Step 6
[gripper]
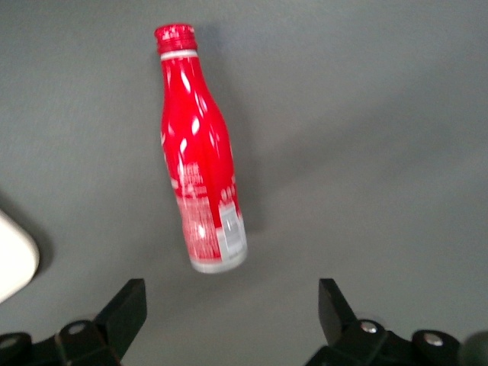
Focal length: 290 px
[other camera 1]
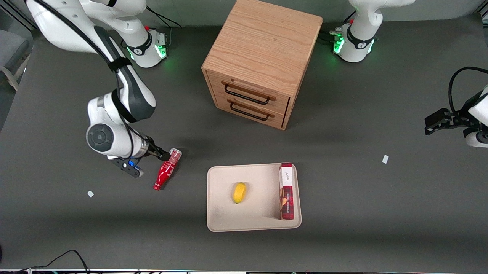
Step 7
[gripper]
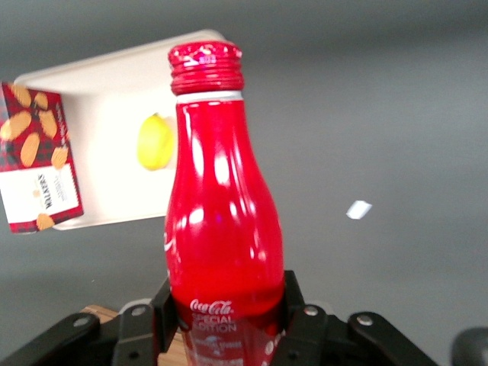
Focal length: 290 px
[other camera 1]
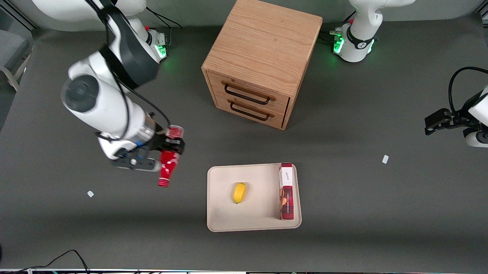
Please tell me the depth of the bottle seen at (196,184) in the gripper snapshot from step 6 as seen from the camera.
20.9cm

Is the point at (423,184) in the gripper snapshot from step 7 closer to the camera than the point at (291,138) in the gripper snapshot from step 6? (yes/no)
no

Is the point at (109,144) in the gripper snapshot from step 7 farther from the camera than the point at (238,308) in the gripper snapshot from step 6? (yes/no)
yes

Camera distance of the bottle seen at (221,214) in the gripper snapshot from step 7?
10.4cm

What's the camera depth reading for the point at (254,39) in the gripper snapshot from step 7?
42.6cm

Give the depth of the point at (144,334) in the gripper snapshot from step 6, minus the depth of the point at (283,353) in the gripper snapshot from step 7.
22.0cm

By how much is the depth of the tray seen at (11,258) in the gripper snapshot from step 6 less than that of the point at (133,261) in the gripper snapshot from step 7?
25.9cm

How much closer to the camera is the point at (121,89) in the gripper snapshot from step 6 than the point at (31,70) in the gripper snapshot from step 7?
24.4cm

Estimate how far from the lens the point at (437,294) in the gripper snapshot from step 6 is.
32.6cm

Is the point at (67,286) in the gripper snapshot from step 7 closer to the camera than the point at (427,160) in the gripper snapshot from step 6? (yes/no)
no

